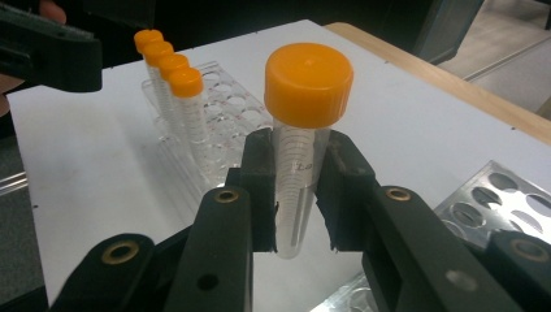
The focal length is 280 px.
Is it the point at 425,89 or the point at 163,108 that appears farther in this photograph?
the point at 425,89

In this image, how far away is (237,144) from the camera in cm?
21.3

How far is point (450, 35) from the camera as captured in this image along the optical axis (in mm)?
1607

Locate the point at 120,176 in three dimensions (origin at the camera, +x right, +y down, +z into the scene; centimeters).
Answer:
(-15.2, 2.0, 27.6)

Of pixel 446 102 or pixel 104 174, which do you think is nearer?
pixel 104 174

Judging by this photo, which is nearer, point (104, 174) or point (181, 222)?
point (181, 222)

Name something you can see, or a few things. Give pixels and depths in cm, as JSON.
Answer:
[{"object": "orange-capped tube", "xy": [299, 176], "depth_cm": 8.4}]

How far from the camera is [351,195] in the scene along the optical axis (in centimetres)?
7.6

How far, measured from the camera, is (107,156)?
0.959 ft

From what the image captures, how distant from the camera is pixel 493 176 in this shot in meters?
0.201

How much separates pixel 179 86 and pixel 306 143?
13.1cm

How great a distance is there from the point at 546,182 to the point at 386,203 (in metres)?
0.343

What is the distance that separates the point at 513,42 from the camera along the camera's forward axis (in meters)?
2.292

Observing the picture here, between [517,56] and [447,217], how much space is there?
2726mm

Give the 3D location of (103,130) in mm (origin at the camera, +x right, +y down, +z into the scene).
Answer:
(-195, -29, 318)

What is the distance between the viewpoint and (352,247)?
83mm

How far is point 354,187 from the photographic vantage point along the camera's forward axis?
0.076 meters

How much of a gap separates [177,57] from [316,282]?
0.635 ft
